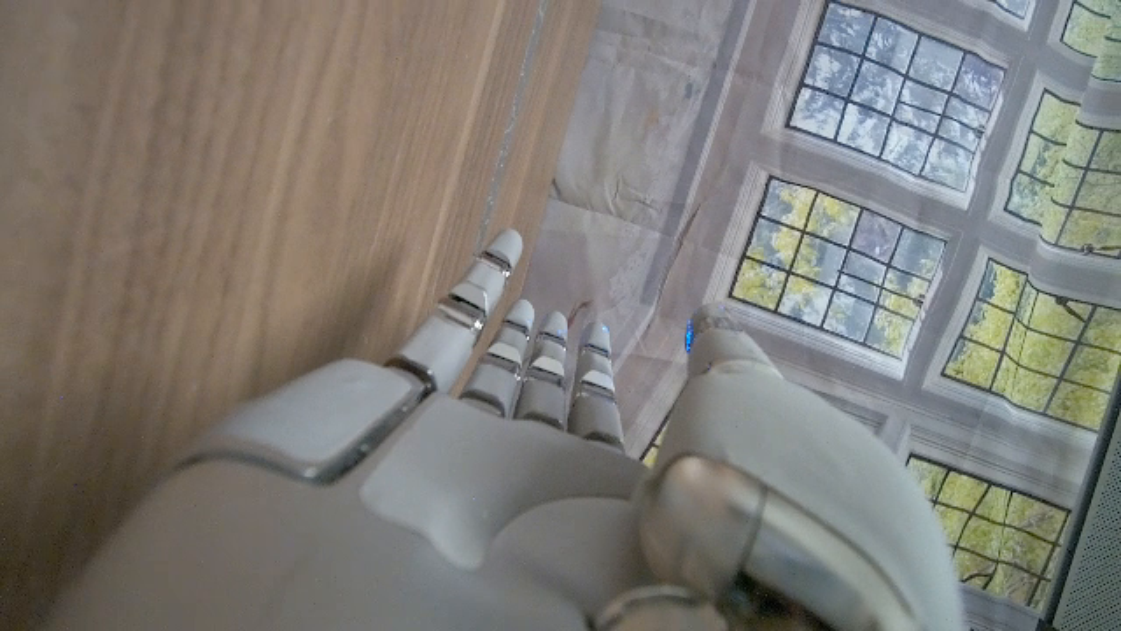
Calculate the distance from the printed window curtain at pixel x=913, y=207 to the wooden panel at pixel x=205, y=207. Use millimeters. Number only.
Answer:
745
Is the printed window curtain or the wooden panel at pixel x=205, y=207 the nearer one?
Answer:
wooden panel
